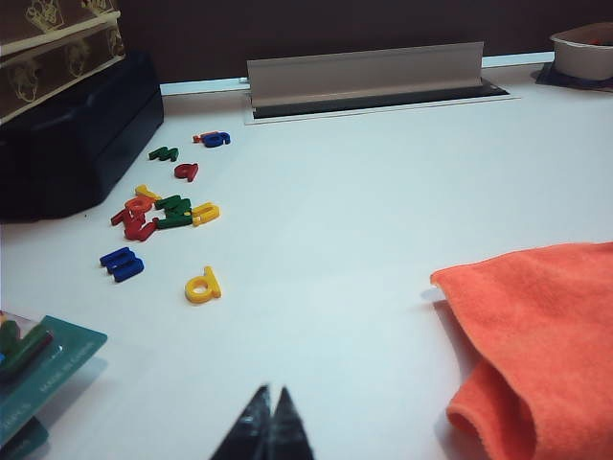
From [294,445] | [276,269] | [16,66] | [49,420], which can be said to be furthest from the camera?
[16,66]

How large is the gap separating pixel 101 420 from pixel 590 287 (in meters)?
0.286

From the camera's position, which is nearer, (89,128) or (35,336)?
(35,336)

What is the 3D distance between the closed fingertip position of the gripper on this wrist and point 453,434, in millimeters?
162

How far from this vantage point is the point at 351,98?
65.5 centimetres

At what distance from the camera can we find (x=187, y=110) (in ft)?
2.086

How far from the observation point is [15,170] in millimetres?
367

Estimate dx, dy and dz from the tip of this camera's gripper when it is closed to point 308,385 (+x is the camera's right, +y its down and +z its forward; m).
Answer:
(0.006, 0.050, 0.152)

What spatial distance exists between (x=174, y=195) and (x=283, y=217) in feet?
0.393

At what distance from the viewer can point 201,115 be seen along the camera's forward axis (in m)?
0.618

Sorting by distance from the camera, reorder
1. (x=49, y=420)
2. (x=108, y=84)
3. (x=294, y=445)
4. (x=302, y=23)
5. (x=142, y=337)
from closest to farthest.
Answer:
(x=294, y=445) → (x=49, y=420) → (x=142, y=337) → (x=108, y=84) → (x=302, y=23)

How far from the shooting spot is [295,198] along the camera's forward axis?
1.368 feet

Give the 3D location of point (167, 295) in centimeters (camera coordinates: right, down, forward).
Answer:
(-10.5, 4.6, 31.1)

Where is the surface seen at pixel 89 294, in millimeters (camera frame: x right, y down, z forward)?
(-162, 46, 315)

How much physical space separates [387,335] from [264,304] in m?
0.086

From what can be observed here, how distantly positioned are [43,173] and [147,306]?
0.170 metres

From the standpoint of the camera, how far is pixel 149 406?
0.239 metres

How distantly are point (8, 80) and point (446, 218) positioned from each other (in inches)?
15.34

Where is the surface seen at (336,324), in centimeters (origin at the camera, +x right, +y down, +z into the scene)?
(1.4, 6.1, 28.3)

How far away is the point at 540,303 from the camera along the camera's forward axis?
260 mm

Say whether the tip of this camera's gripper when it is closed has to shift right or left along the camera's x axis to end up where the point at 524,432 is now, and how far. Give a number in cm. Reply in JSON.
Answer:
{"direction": "right", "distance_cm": 10.4}

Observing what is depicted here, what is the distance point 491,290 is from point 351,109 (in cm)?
40.4

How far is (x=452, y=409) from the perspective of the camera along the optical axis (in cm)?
21.3

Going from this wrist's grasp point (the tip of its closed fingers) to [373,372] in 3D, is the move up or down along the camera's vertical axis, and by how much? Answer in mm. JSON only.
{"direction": "down", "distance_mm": 44}

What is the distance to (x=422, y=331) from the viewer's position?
0.276 meters

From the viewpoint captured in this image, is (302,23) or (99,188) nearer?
(99,188)

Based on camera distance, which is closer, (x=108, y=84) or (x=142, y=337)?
(x=142, y=337)
